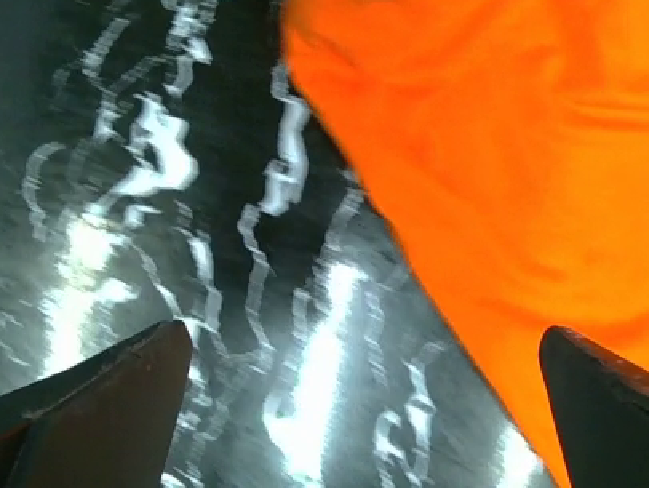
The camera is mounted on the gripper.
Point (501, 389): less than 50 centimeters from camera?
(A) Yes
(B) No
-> (A)
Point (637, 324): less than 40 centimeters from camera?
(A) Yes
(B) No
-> (A)
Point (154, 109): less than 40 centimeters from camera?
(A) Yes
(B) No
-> (A)
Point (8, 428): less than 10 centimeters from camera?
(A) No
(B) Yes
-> (B)
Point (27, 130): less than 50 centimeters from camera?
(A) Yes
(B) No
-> (A)
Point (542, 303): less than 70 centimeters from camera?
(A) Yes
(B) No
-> (A)
